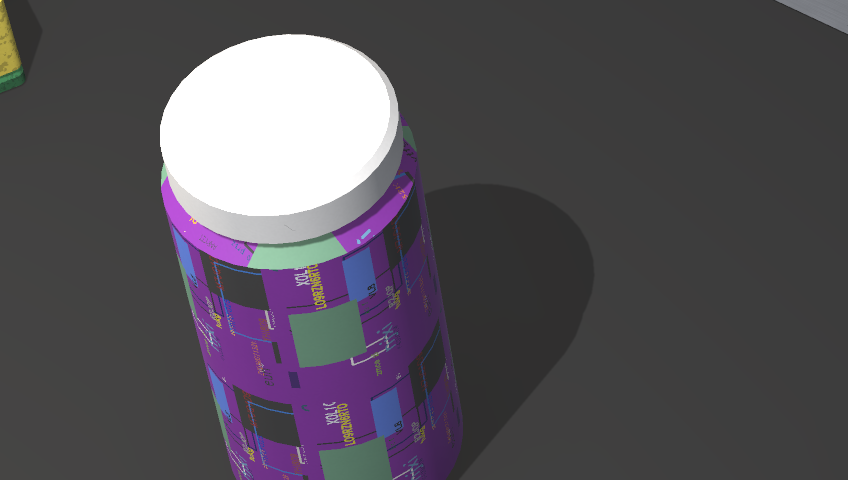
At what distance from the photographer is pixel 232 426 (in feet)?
3.35

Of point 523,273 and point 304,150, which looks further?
point 523,273

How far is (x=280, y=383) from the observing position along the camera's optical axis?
0.98 m

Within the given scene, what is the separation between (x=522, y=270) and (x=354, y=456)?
110mm

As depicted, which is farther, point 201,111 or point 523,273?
point 523,273

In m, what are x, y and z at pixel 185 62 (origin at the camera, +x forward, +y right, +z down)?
(1.165, -0.074, -0.055)

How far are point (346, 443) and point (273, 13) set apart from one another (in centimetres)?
21.2

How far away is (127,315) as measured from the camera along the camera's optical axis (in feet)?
3.62

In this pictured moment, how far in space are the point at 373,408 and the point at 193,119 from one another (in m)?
0.10

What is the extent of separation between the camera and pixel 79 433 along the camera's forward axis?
3.531 ft

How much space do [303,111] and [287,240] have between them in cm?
3.5

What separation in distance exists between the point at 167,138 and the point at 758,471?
0.20 meters

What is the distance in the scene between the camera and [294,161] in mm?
943

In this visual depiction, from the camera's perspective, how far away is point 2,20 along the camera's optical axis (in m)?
1.14

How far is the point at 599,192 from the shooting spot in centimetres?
111.2

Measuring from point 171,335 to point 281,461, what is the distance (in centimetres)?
9.4

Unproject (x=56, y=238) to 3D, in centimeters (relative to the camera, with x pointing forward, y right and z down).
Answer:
(112.4, -11.1, 0.0)

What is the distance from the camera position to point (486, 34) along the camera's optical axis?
115.8 centimetres

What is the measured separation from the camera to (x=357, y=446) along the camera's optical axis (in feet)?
3.30

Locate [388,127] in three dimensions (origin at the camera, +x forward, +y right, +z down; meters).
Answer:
(0.947, -0.009, -0.029)
